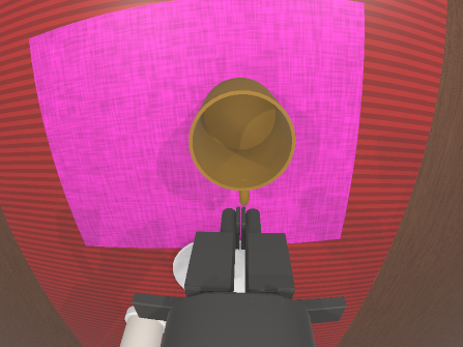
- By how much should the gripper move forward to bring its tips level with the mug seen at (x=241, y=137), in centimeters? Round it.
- 17 centimeters.
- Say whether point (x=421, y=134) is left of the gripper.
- No.
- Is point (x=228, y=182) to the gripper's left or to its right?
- Left.
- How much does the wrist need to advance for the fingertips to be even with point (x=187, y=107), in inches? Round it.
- 7 inches.
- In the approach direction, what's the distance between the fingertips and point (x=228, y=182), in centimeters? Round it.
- 8 centimeters.
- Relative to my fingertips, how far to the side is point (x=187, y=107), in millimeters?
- Left by 62 millimeters.
